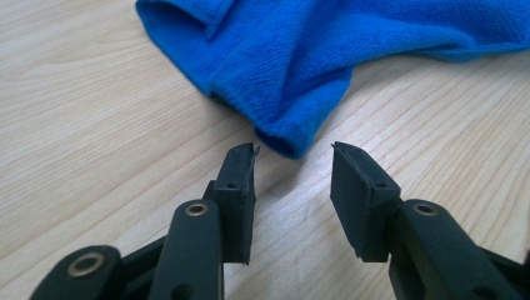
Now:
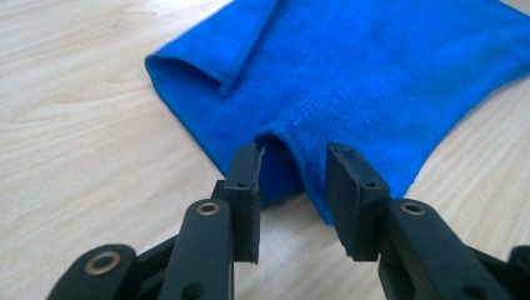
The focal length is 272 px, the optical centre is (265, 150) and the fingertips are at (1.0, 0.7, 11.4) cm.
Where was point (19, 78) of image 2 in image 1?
[17, 42]
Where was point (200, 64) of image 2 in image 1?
[186, 7]
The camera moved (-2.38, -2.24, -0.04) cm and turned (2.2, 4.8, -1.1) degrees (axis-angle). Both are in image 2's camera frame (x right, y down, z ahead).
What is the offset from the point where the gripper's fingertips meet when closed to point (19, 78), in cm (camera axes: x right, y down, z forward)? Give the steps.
Same point in image 1: (17, 42)
Lens distortion: small
Without the rotation = (17, 42) rotated by (-2.2, -4.8, 1.1) degrees = (-22, 40)
Shift in x = -22 - 19 = -41 px
Pixels from centre = -22 - 265 = -287 px
Depth = (focal length × move right - pixels from centre × move ahead) / shift = (272 × (-2.38) - (-287) × (-0.04)) / (-41) = (-647.36 - 11.48) / (-41) = -658.84 / (-41) = 16.1 cm
Right of the camera = (x - centre x) × depth / focal length = (19 - 265) × 16.1 / 272 = -14.6 cm
Down from the camera = (y - centre y) × depth / focal length = (78 - 150) × 16.1 / 272 = -4.3 cm
Offset = (right, down, depth) - fingertips = (-14.6, -4.3, 16.1) - (1.0, 0.7, 11.4) = (-15.6, -5.0, 4.7) cm
Between the fingers? no
